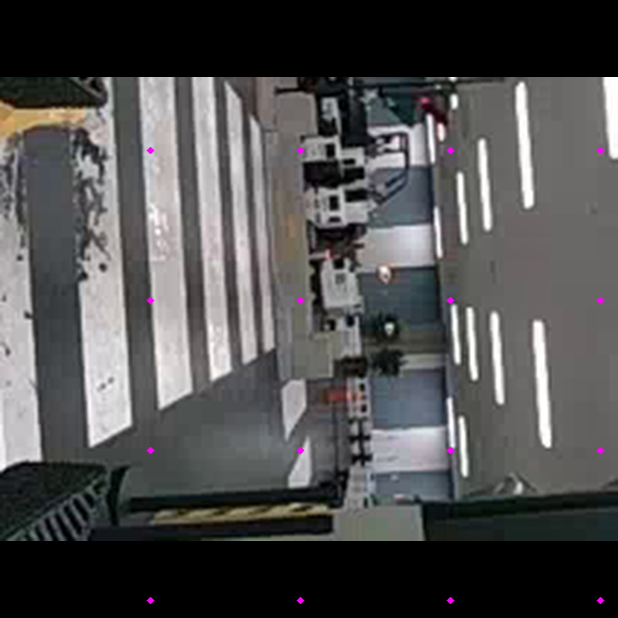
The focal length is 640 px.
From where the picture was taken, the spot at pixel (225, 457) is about 4.3 m away.
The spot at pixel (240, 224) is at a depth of 5.2 m.
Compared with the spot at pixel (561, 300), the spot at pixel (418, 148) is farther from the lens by 5.0 m.
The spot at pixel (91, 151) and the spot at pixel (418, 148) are 8.7 m apart.
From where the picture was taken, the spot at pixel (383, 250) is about 10.9 m away.
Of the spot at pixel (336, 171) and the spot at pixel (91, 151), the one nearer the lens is the spot at pixel (91, 151).
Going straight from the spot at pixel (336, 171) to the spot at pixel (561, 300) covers 4.6 m.
